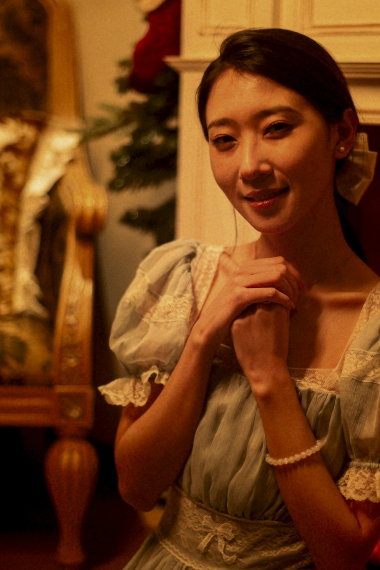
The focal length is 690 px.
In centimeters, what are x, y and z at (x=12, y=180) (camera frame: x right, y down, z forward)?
(-55, -33, 214)

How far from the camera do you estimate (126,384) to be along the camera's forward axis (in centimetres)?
90

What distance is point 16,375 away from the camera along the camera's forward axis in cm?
171

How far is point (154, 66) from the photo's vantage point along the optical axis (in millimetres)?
1784

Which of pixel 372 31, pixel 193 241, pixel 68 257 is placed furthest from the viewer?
pixel 68 257

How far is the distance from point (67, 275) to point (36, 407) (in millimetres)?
338

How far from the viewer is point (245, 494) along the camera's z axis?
80cm

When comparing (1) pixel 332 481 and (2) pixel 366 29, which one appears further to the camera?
(2) pixel 366 29

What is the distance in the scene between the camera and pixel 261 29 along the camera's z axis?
84 centimetres

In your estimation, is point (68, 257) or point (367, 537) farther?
point (68, 257)

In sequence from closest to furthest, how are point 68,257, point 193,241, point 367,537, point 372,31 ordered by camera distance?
point 367,537 → point 193,241 → point 372,31 → point 68,257

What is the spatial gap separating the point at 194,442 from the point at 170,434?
0.11ft

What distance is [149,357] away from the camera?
878 millimetres

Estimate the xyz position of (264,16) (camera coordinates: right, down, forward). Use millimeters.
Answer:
(171, -612, 1551)

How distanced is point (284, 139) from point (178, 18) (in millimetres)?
1080

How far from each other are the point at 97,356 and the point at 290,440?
5.89ft

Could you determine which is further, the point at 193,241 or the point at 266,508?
the point at 193,241

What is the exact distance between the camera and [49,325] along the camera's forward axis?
6.13 feet

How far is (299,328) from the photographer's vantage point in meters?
0.86

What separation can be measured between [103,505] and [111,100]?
136cm

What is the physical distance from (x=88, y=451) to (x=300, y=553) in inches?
38.7

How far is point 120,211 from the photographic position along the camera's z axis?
2446mm

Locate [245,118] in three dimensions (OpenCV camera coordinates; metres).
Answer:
(0.06, -0.19, 0.80)
